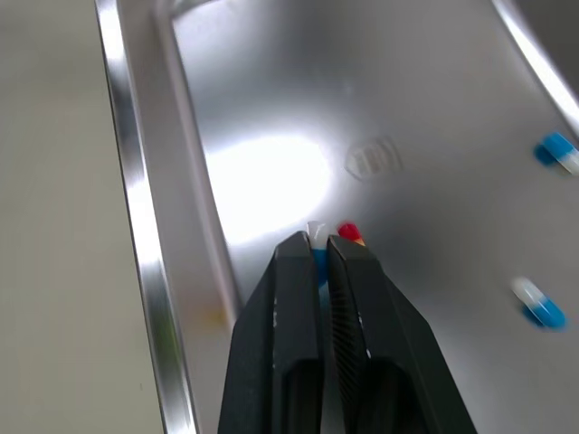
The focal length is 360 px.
(1) please estimate depth for the spot at pixel <187, 53>
In centimetres, please. Return JSON.
Solution: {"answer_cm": 17.8}
(2) Depth of the spot at pixel <200, 330> from the viewer, in centimetres? Return JSON.
Solution: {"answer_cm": 12.5}
(3) If I'm looking through this camera, how far away is the spot at pixel <406, 324>, in centimetres? Return JSON.
Solution: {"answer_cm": 6.6}
(4) Camera-to-spot at pixel <231, 240> range, in centimetres? Return JSON.
Solution: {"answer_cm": 14.9}
(5) How far does the spot at pixel <406, 324> sit from the spot at pixel <231, 240>, in centimetres? Return JSON.
Solution: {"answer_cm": 9.5}
(6) What distance is there between the spot at pixel <293, 160> and the spot at pixel <200, 330>, in centimetres? Return JSON.
Solution: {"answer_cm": 8.0}
(7) Quick one: depth of the spot at pixel <177, 128>, in centimetres? Return JSON.
Solution: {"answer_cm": 15.9}
